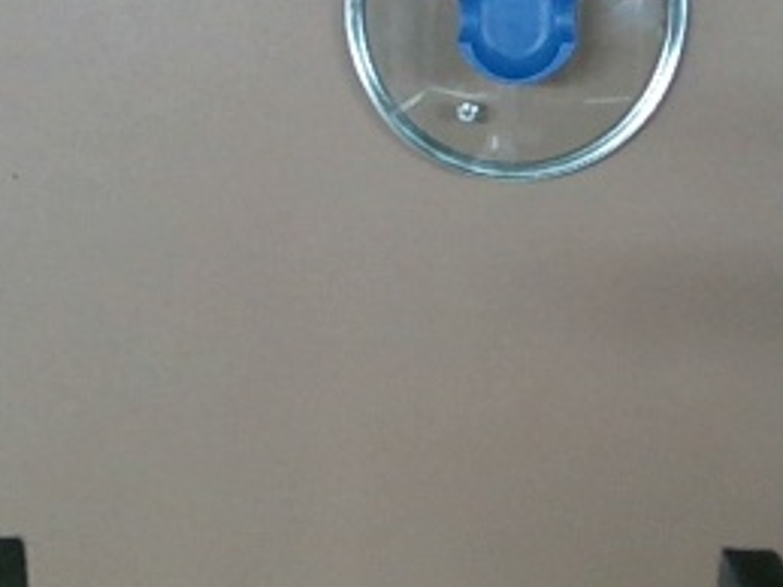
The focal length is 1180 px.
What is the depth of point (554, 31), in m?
0.55
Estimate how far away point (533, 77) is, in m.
0.55
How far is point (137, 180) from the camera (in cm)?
62.5
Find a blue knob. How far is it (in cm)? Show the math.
Position in the image: (515, 1)
Edges: (461, 16), (575, 16)
Apparent span = 575 - 461 = 114 px
True span ≈ 5.3 cm
Distance from the camera = focal length × true span / apparent span = 1180 × 5.3 / 114 = 54.9 cm
